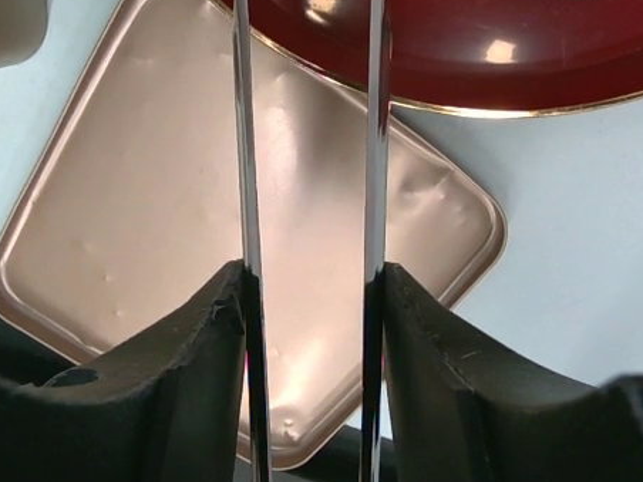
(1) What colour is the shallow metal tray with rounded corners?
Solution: The tray is a pinkish tan, like rose gold.
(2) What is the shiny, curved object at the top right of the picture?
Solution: A round plate or dish
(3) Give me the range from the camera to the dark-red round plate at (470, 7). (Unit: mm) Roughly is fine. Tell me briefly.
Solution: Somewhere near 201 millimeters.
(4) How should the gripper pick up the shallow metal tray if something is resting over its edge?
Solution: Move the overlapping object away first, then grip the tray by its raised rim and keep it level.
